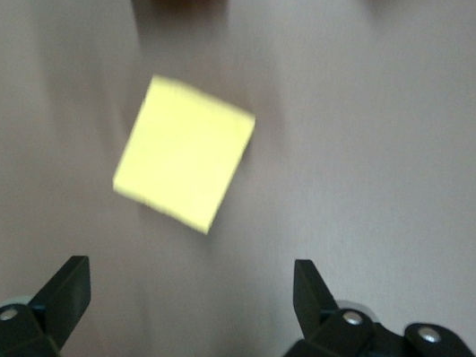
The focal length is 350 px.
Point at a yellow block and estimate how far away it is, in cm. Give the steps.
Position in the image: (180, 159)
Endpoints: (133, 131), (232, 175)
Size in pixels = sqrt((232 - 133)^2 + (175 - 131)^2) = 108 px
Physical size: about 5.8 cm
Distance from the camera = focal length * physical size / size in pixels = 350 * 5.8 / 108 = 18.8 cm
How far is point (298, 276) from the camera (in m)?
0.143
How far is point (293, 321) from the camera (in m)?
0.253
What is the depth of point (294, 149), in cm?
23.7
